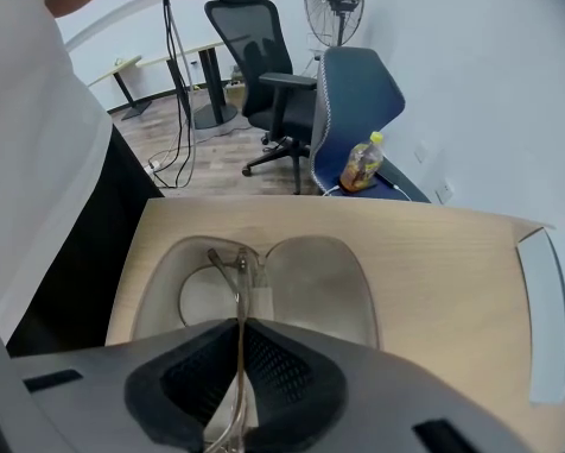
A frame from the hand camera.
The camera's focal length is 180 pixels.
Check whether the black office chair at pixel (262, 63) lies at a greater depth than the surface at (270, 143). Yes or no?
no

